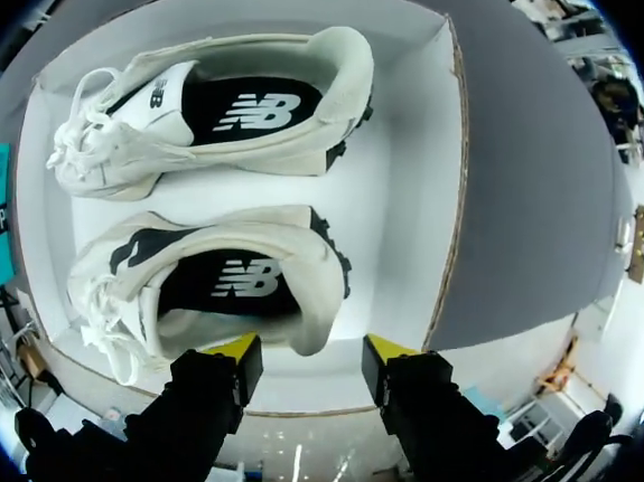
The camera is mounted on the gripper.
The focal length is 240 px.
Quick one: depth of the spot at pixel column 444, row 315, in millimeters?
around 256 mm

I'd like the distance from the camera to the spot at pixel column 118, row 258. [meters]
around 0.126 m

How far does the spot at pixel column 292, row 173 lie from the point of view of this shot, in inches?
around 7.5 in

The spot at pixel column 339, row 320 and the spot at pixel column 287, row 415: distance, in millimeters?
around 112 mm

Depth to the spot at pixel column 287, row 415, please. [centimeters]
around 14.3 cm

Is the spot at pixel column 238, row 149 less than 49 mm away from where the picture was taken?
nope

